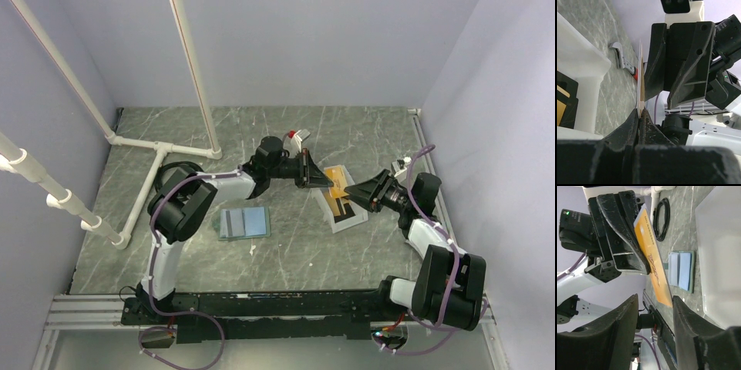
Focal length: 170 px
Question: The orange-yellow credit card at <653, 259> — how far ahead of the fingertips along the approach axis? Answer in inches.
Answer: approximately 1.4 inches

